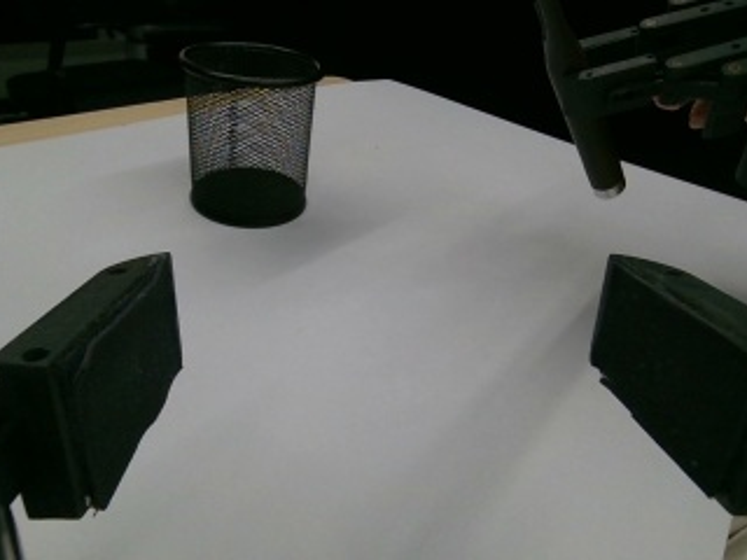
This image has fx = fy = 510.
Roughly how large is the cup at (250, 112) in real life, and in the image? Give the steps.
Real span ~ 12.9 cm
Edges: (250, 43), (250, 227)
Span in pixels = 227 - 43 = 184 px
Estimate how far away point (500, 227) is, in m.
0.394
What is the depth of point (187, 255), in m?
0.308
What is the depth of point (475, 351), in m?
0.273
